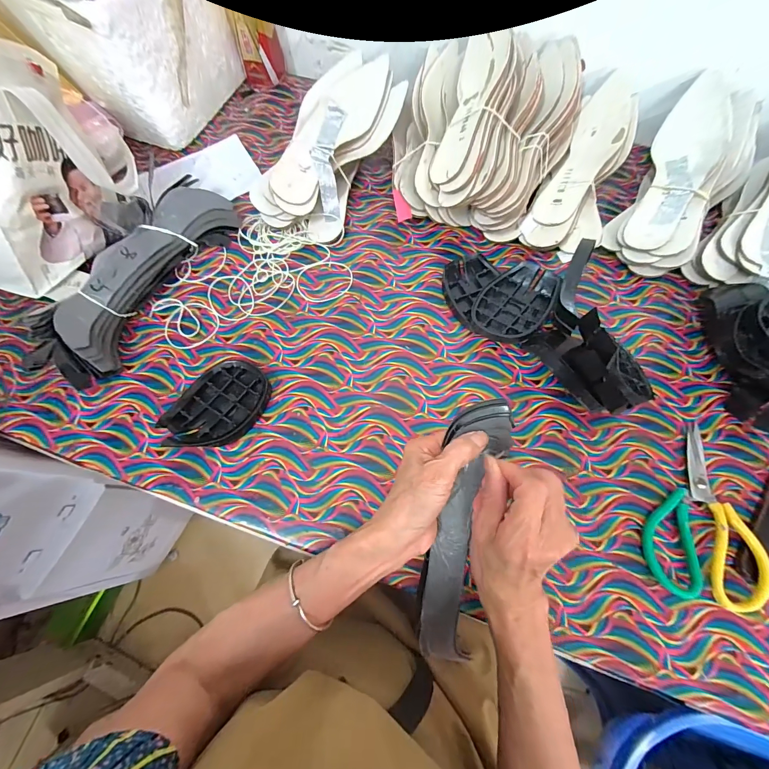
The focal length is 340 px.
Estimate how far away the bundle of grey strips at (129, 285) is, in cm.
45.6
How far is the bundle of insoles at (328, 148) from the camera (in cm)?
51.0
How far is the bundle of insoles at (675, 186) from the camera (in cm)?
47.7
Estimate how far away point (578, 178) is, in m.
0.468
